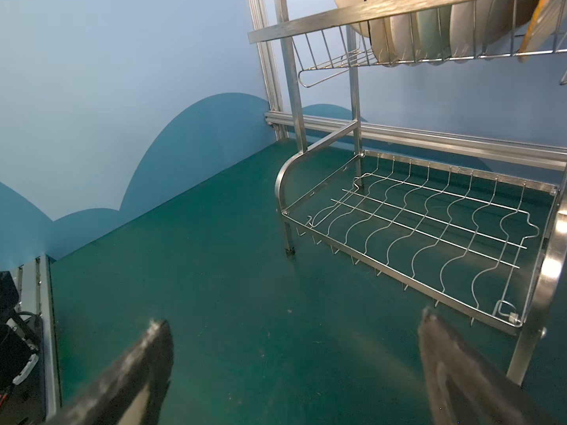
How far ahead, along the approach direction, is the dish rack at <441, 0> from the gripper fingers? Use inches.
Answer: 5.5 in
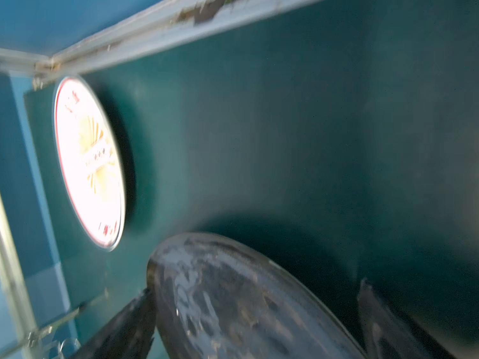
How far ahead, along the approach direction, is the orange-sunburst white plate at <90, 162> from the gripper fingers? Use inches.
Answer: 6.9 in
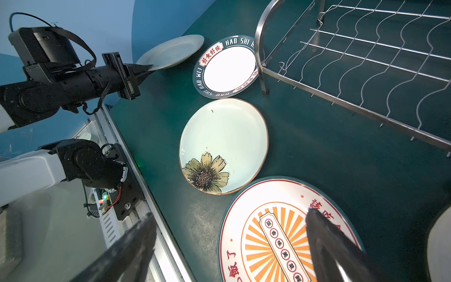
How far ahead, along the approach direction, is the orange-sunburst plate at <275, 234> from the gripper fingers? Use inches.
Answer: 3.7 in
